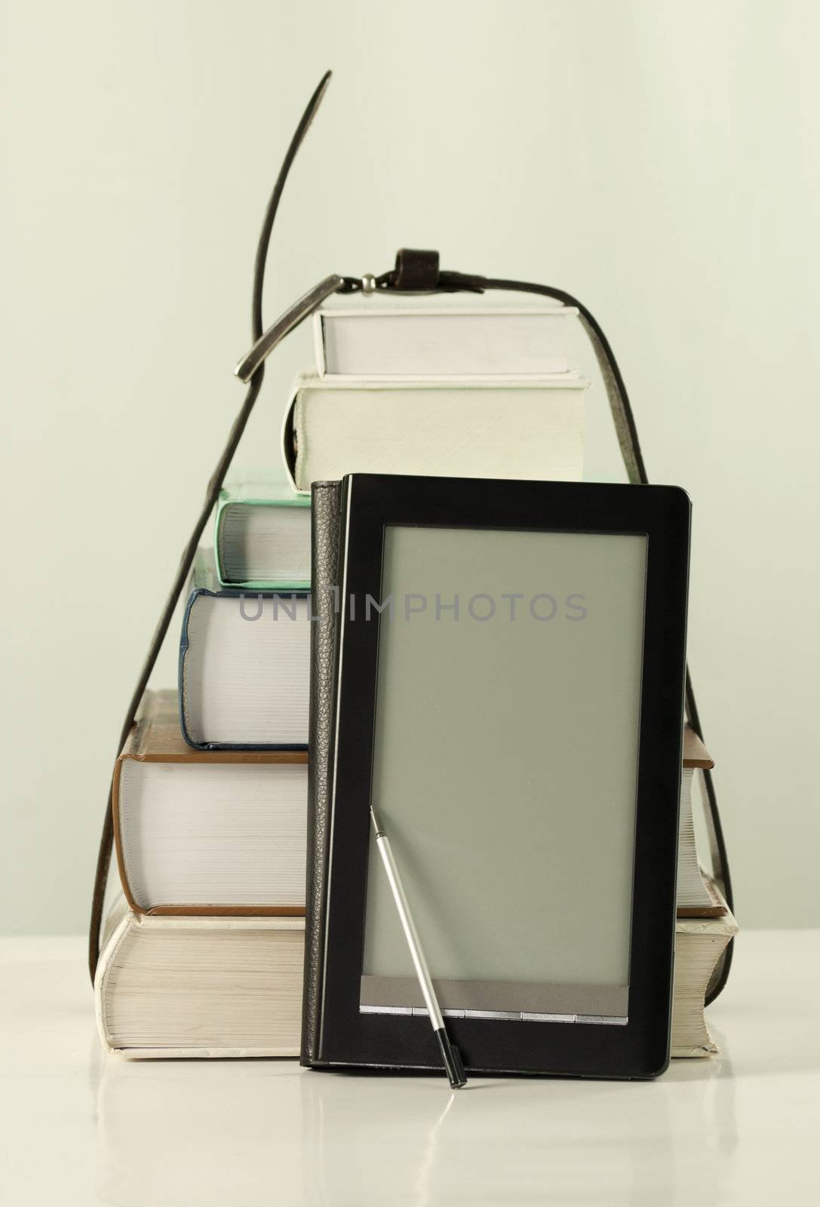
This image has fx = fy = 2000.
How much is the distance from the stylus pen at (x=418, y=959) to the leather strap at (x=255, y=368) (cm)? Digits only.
22.1

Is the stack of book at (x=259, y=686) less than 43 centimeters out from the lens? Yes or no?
no

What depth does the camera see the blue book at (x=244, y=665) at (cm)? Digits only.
71.2

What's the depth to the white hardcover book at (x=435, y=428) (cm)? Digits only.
72.0

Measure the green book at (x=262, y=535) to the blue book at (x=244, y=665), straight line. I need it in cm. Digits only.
4.8

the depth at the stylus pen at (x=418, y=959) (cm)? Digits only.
66.1

